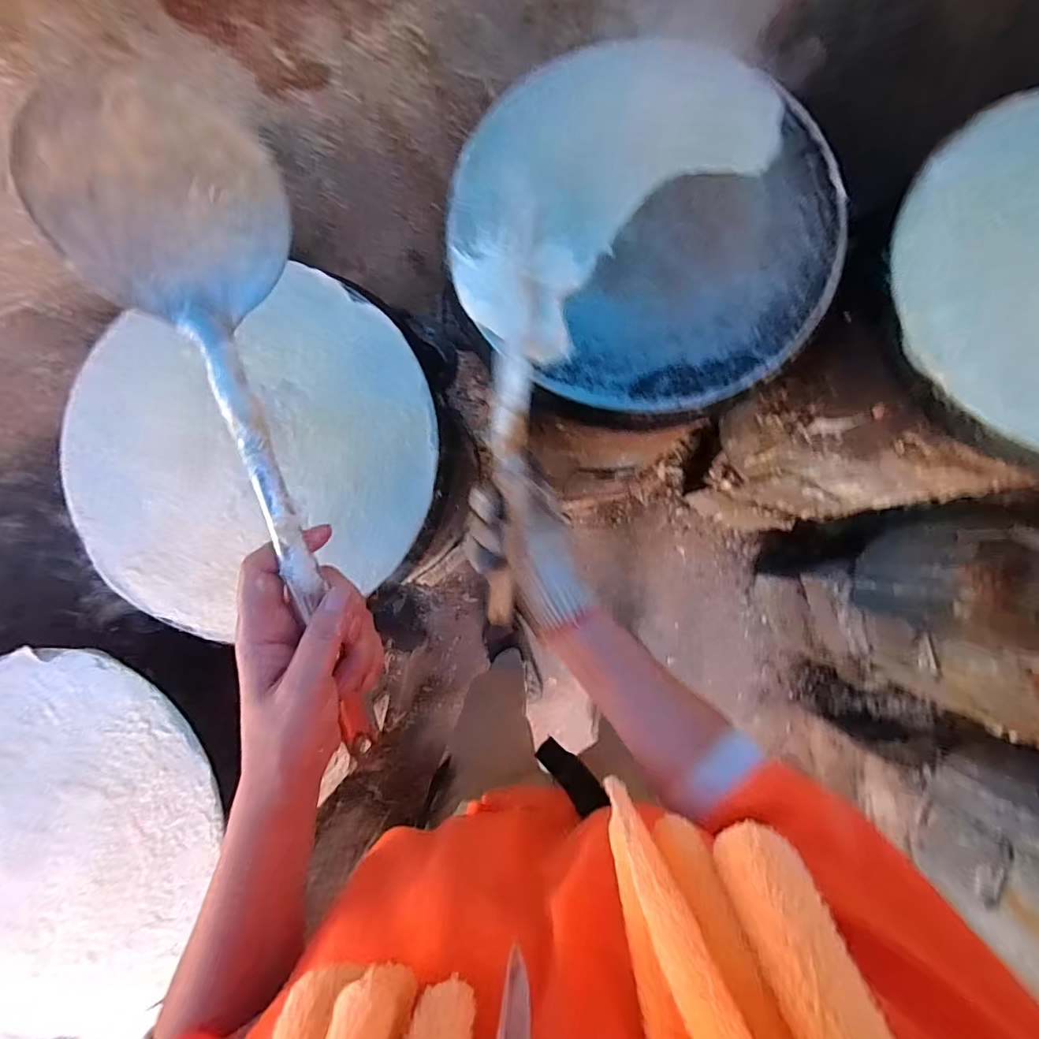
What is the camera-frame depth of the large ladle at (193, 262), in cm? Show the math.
Edge pixels: (14, 117), (325, 586)
Real span across the line of sight ≈ 28.7 cm
Span in the image = √((325 − 14)² + (586 − 117)²) = 563 px
Focal length ≈ 460 px
Depth = focal length × real span ÷ span in the image = 460 × 28.7 ÷ 563 = 23.4 cm
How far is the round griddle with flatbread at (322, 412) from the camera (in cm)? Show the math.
Edge pixels: (296, 262), (217, 642)
Real span across the line of sight ≈ 37.4 cm
Span in the image = √((296 − 217)² + (642 − 262)²) = 388 px
Depth = focal length × real span ÷ span in the image = 460 × 37.4 ÷ 388 = 44.3 cm
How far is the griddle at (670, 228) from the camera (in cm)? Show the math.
Edge pixels: (444, 228), (847, 228)
Real span across the line of sight ≈ 38.4 cm
Span in the image = 847 − 444 = 403 px
Depth = focal length × real span ÷ span in the image = 460 × 38.4 ÷ 403 = 43.8 cm
